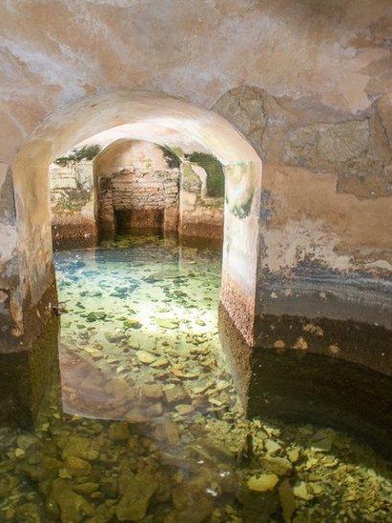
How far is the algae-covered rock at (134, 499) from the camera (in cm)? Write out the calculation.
Endpoints: (137, 473), (137, 521)
Actual span ≈ 25.4 cm
Span in pixels = 521 - 473 = 48 px
Focal length ≈ 440 px
Depth = focal length * actual span / span in pixels = 440 * 25.4 / 48 = 232.8 cm
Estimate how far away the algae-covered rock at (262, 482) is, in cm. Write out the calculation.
Endpoints: (246, 484), (279, 479)
Actual span ≈ 18.1 cm
Span in pixels = sqrt((279 - 246)^2 + (484 - 479)^2) = 33 px
Depth = focal length * actual span / span in pixels = 440 * 18.1 / 33 = 241.3 cm
